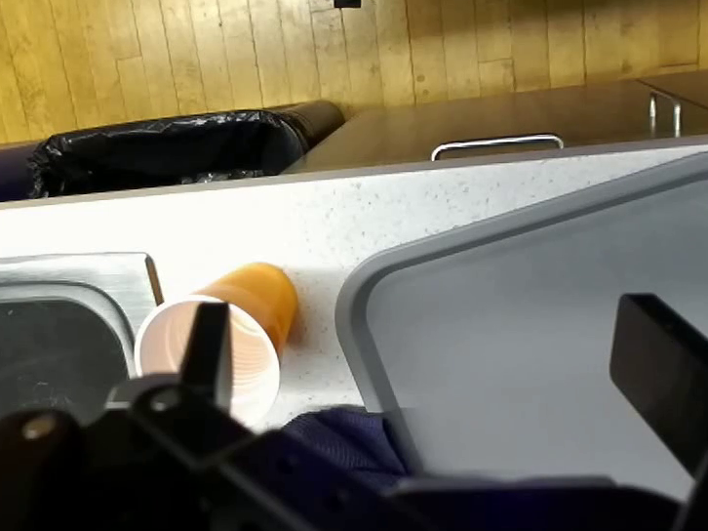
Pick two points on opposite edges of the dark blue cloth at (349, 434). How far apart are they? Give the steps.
Actual span ~ 7.9 cm
Edge pixels: (314, 412), (407, 470)
Apparent span = sqrt((407 - 314)**2 + (470 - 412)**2) = 110 px
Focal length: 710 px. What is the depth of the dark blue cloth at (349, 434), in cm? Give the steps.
Distance = focal length * actual span / apparent span = 710 * 7.9 / 110 = 51.0 cm
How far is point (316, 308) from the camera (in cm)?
53.1
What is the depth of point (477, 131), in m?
0.84
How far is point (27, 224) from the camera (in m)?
0.57
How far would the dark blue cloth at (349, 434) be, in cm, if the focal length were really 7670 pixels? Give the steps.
Distance = focal length * actual span / apparent span = 7670 * 7.9 / 110 = 550.8 cm
